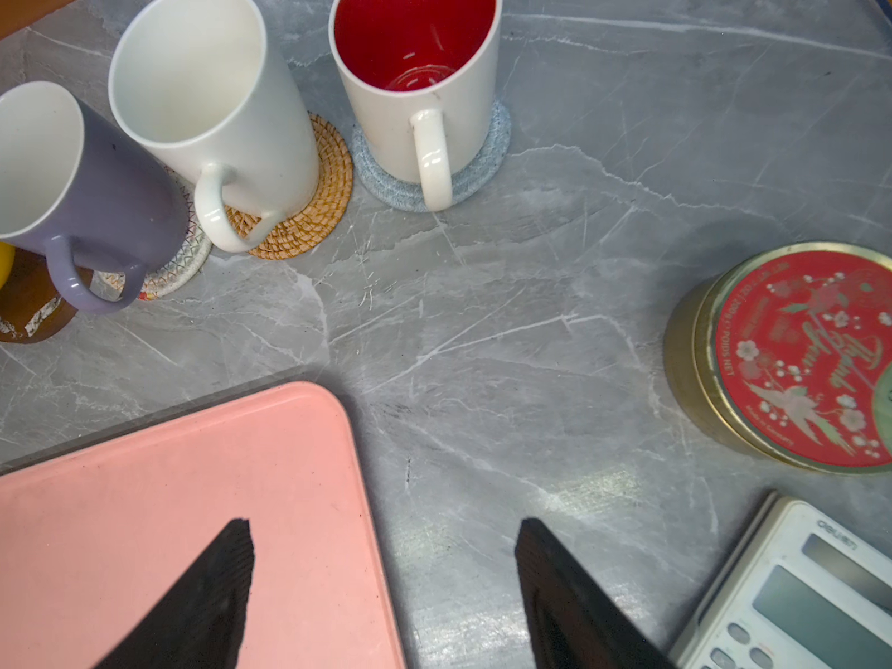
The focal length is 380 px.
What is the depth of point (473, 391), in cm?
23.0
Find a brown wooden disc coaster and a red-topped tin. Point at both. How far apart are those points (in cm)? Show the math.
Brown wooden disc coaster: at (30, 313), depth ≈ 28.9 cm
Red-topped tin: at (817, 358), depth ≈ 16.8 cm
Offset across the image ≈ 46.9 cm
Depth offset = 28.9 - 16.8 = 12.1 cm
Straight-line distance = √(offset across the image² + depth offset²) = √(46.9² + 12.1²) = 48.4 cm
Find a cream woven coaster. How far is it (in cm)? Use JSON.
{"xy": [175, 266], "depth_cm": 27.8}
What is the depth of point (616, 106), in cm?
24.3
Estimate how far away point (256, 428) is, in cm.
24.9
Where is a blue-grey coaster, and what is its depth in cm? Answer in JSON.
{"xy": [494, 156], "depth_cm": 24.2}
